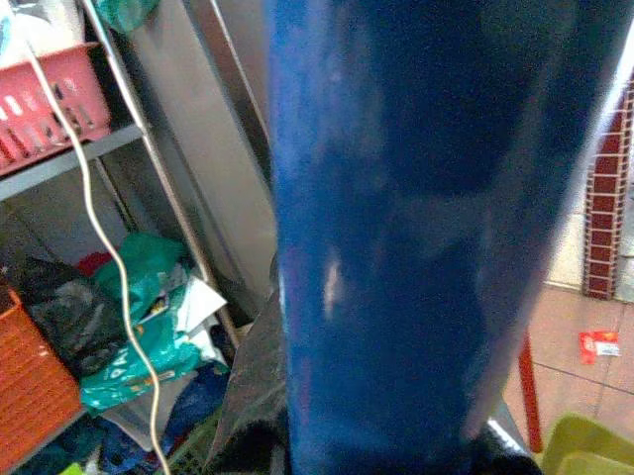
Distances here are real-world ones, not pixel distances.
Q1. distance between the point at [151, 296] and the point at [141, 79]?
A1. 15.8 in

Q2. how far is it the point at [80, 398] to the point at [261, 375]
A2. 28.9 in

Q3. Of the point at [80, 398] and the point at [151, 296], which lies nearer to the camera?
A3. The point at [80, 398]

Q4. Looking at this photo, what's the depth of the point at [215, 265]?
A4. 37.6 in

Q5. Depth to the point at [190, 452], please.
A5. 31.4 in

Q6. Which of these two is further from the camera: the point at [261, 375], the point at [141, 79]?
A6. The point at [141, 79]

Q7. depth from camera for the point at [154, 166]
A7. 29.9 in

